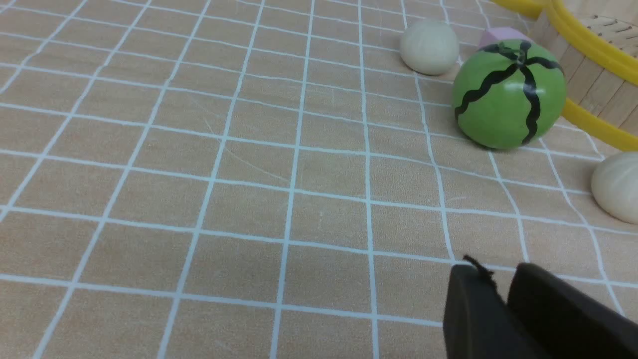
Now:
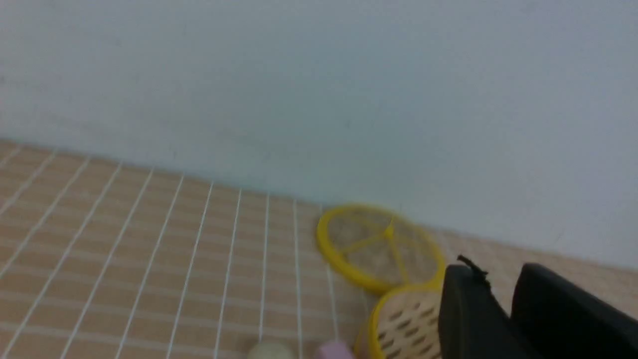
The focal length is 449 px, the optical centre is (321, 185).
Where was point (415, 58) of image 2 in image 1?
out of view
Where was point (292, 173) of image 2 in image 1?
out of view
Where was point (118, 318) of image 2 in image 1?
out of view
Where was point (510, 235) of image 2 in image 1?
out of view
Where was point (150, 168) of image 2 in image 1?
out of view
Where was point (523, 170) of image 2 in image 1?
out of view
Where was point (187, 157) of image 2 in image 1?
out of view
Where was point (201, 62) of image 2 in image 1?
out of view
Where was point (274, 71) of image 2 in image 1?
out of view
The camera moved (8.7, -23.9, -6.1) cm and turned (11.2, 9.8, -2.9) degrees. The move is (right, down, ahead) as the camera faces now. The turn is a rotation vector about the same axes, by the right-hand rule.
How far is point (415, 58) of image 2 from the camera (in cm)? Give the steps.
Same point in image 1: out of view, so can't triangulate
Depth by eye ~ 64.9 cm
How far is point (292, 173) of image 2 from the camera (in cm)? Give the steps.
Same point in image 1: out of view, so can't triangulate
Depth by eye ~ 75.0 cm
